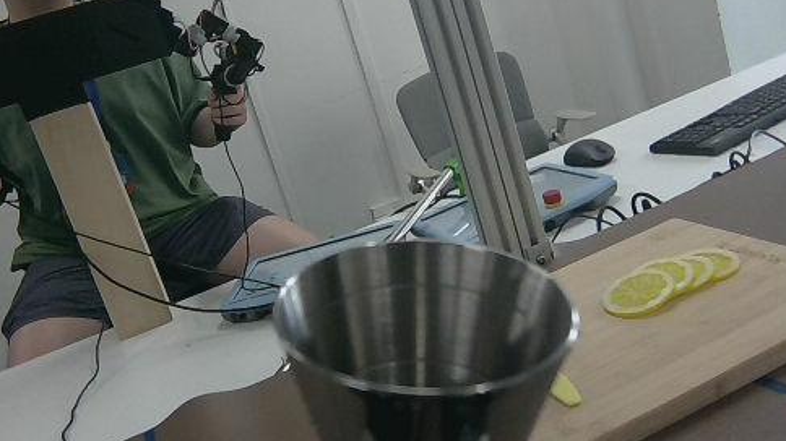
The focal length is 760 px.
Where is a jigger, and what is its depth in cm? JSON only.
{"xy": [424, 346], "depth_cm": 18.4}
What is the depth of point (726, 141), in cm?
127.7
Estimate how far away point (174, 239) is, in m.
1.608
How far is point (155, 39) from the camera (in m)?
1.236
